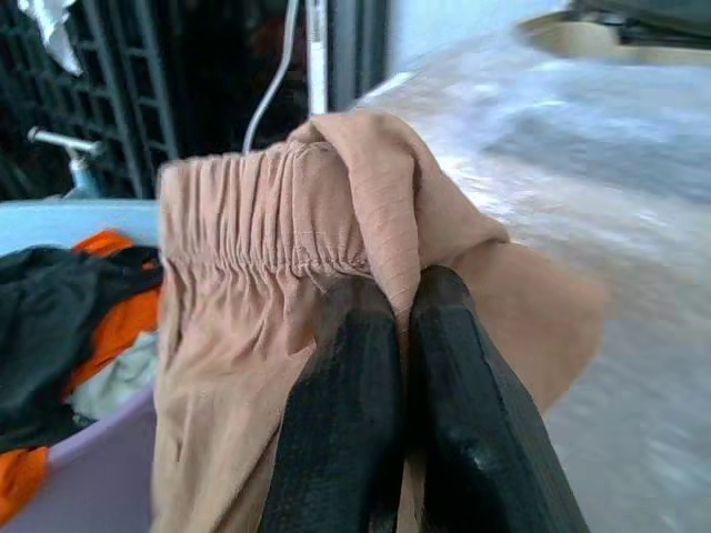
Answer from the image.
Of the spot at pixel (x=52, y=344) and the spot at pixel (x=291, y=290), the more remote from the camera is the spot at pixel (x=52, y=344).
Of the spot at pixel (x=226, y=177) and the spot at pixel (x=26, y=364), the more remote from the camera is the spot at pixel (x=26, y=364).
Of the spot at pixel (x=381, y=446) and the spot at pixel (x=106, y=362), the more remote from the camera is the spot at pixel (x=106, y=362).
